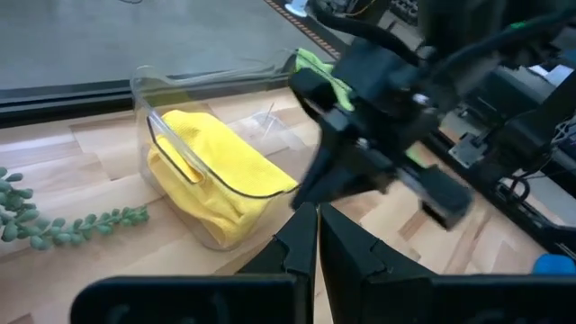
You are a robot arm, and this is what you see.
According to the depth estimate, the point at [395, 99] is 0.185 meters from the camera.
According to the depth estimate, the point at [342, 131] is 0.229 meters from the camera.
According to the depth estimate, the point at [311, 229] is 0.081 meters from the camera.
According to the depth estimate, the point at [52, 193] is 0.257 meters from the camera.
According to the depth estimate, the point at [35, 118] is 0.298 meters from the camera.
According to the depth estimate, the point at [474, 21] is 0.184 meters from the camera.
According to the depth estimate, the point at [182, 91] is 0.402 meters from the camera.
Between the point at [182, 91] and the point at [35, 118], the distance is 0.163 meters.
